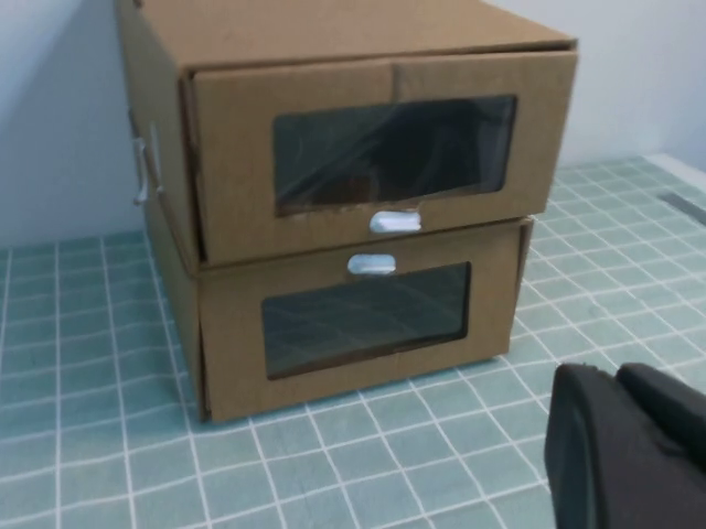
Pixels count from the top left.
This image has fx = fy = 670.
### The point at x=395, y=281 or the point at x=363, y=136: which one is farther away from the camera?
My answer is the point at x=395, y=281.

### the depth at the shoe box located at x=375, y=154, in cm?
Its depth is about 46.1 cm.

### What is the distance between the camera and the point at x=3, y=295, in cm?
Close to 67.6 cm.

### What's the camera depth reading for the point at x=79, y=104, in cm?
About 70.2 cm.

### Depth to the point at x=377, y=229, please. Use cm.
Its depth is about 48.8 cm.

